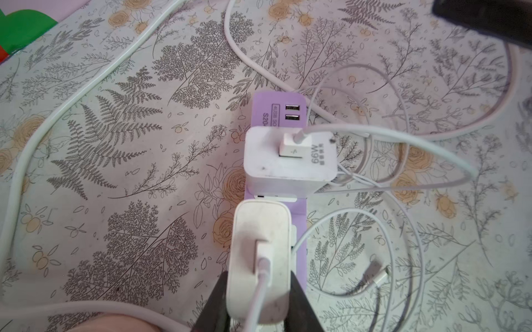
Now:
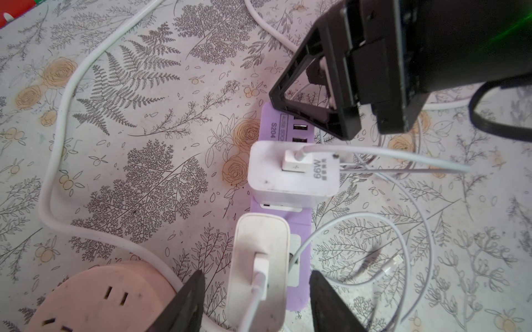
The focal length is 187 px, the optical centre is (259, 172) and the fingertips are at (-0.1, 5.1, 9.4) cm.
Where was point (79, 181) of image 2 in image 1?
[54, 257]
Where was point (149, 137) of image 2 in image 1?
[131, 198]
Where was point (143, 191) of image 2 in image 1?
[126, 262]
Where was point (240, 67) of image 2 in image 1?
[226, 109]
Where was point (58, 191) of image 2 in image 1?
[31, 271]
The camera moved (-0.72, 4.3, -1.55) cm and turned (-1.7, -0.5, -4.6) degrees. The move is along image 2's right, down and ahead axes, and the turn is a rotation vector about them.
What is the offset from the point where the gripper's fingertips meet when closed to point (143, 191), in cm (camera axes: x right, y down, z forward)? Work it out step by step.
Match in image 1: (126, 262)
Lens distortion: small
With the camera's turn undone = (126, 262) rotated by (1.7, 0.5, 4.6) degrees = (124, 244)
Disparity in y = 244 - 191 = 53 px
Pixels from centre = 244 - 172 = 72 px
Depth = (focal length * move down - pixels from centre * move ahead) / disparity = (187 * 4.3 - 72 * (-1.55)) / 53 = (804.1 - (-111.6)) / 53 = 915.7 / 53 = 17.3 cm
Right of the camera ≈ -10.7 cm
Down from the camera ≈ 1.6 cm
From the fingertips = (right, down, depth) - fingertips = (-10.7, 1.6, 17.3) - (-0.1, 5.1, 9.4) = (-10.6, -3.5, 7.9) cm
Between the fingers? no
